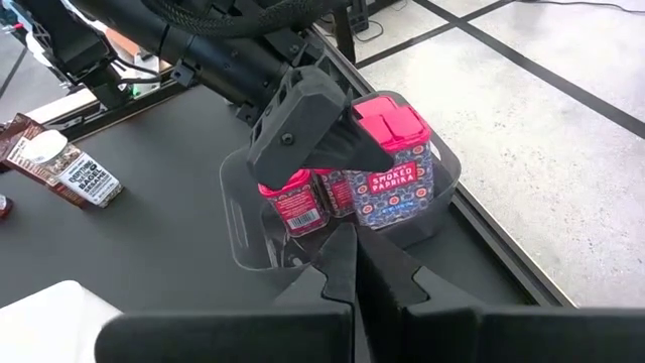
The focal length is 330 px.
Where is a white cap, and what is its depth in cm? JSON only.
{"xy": [47, 144], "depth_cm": 38.5}
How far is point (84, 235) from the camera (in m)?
0.429
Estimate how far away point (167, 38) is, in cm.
17.5
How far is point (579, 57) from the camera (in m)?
1.587
